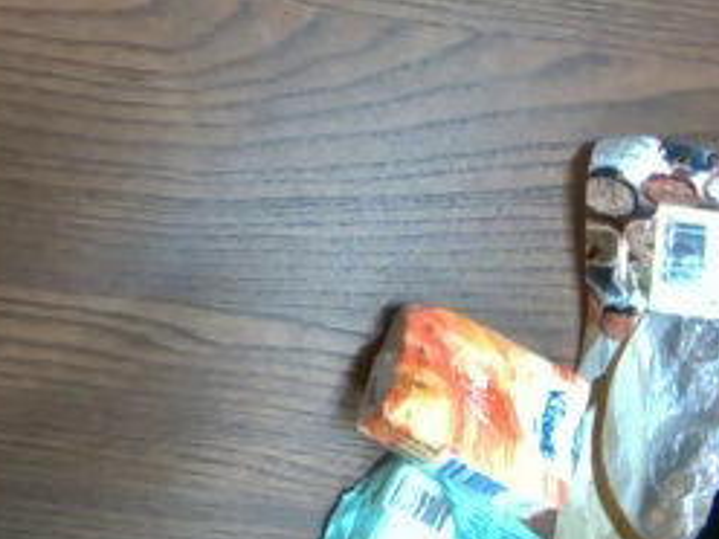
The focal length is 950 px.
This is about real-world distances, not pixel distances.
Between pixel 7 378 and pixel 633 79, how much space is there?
0.900 feet

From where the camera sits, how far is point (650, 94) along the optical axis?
39.5cm

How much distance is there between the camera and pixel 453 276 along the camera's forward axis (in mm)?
378

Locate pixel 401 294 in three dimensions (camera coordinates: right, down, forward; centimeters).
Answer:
(1.5, 0.9, 37.4)

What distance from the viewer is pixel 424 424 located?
0.333 metres

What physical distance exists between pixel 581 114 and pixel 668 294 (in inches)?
3.11

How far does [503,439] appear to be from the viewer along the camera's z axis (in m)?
0.344

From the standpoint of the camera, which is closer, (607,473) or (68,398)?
(68,398)

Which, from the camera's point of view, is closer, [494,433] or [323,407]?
[494,433]

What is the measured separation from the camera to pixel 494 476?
0.341m

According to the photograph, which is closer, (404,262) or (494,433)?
(494,433)

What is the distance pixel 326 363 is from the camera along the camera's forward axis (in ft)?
1.207

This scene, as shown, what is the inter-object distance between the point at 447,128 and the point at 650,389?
124 mm

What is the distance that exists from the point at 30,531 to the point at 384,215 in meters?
0.179

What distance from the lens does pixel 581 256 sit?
1.275ft

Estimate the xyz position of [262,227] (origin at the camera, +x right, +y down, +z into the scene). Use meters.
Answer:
(-0.038, -0.016, 0.362)

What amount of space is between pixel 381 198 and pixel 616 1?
0.128 metres

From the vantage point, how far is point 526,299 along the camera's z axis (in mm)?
385

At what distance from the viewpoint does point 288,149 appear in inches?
14.33

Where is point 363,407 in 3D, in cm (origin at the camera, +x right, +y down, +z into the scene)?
(0.0, 4.9, 34.5)

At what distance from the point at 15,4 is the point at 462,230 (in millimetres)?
195
